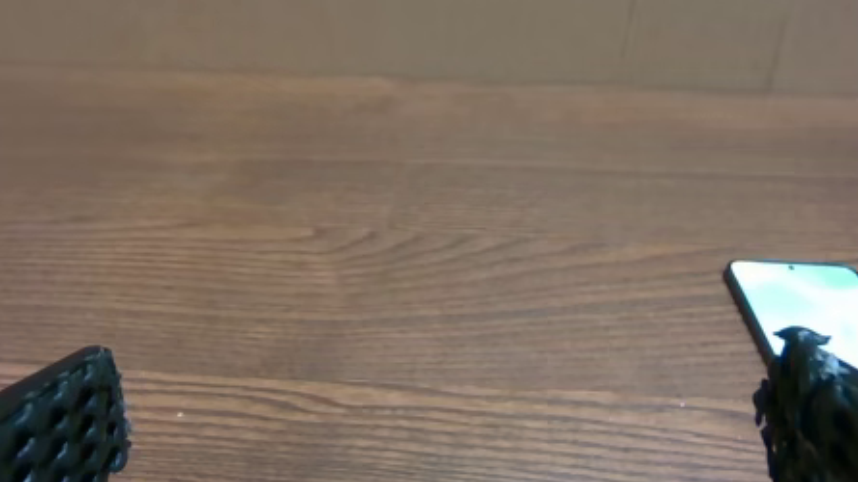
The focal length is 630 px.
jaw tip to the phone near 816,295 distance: 33.6 cm.
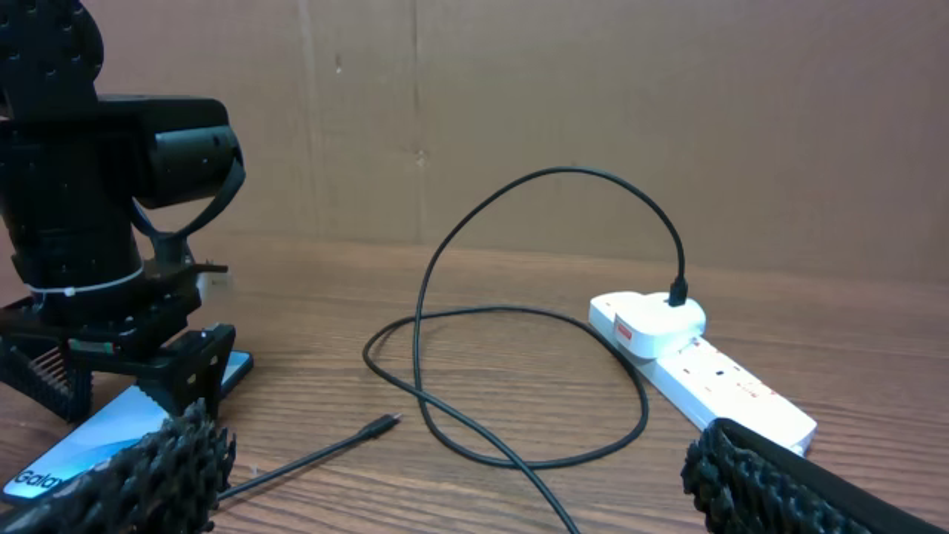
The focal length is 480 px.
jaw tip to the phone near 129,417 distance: 35.8 cm.
